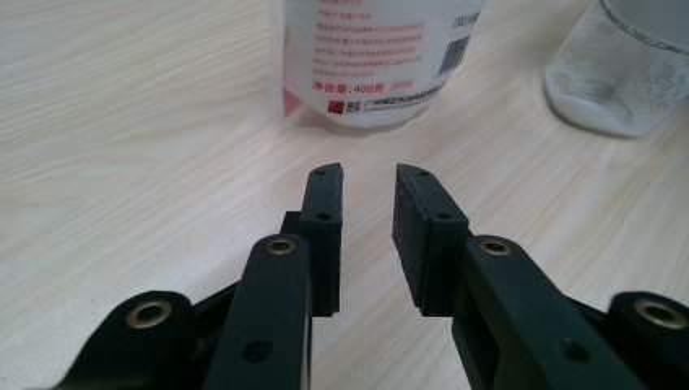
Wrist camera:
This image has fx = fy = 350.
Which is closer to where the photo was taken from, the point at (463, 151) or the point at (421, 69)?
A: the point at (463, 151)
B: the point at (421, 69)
B
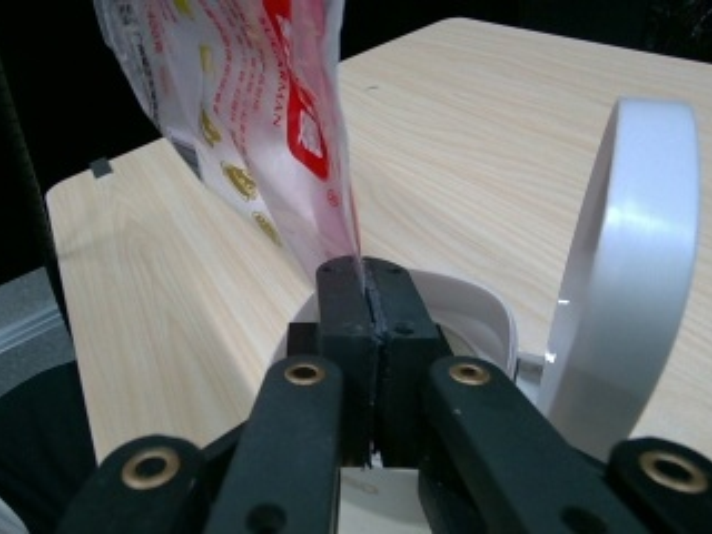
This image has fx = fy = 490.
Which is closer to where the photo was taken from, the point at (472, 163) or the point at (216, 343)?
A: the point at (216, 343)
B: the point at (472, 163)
A
